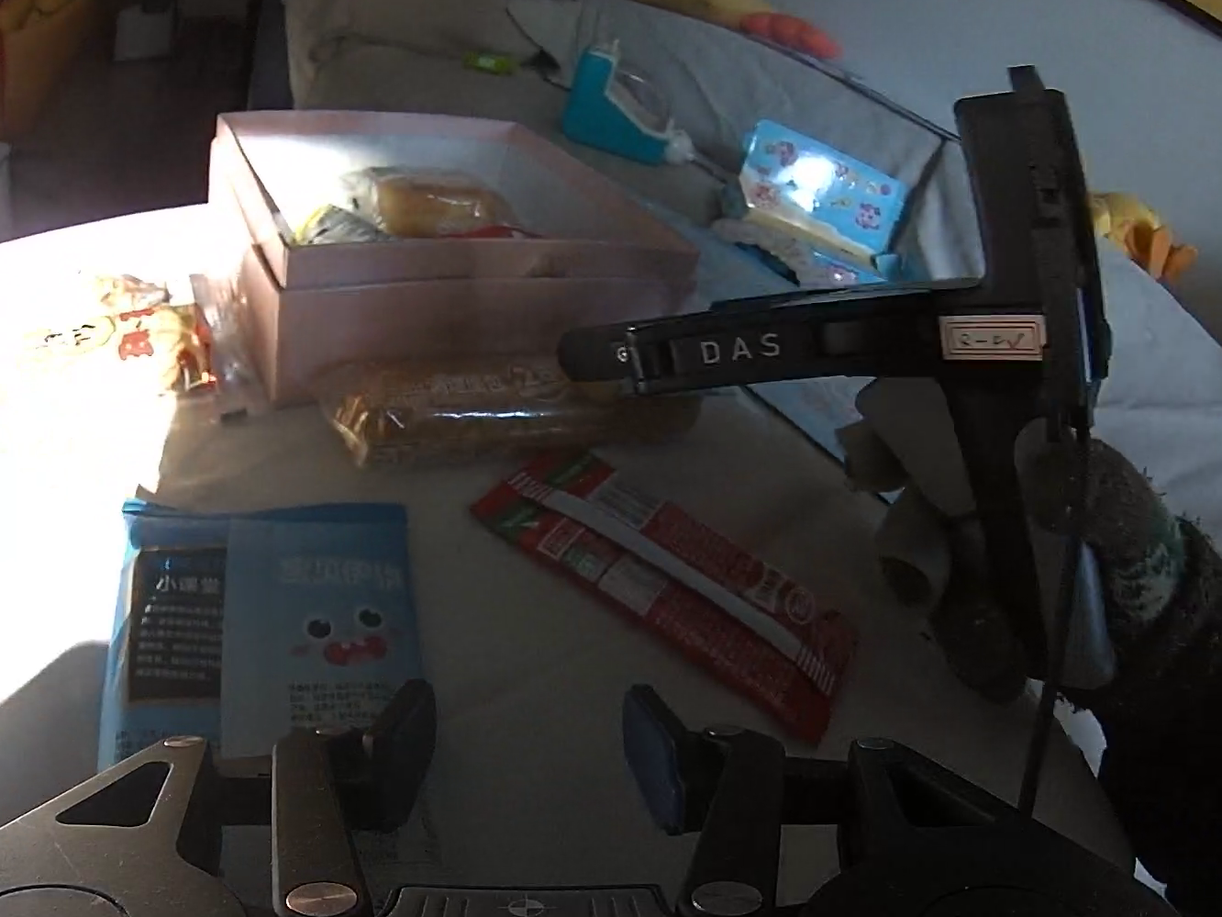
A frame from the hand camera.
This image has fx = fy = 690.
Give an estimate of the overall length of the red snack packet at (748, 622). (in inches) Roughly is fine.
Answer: About 5 inches, I think.
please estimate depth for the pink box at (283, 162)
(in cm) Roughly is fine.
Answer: Looks like 34 centimeters.
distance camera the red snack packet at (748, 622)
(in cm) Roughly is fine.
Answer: 22 centimeters, roughly.
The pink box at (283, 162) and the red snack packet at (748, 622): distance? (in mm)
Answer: approx 344 millimeters
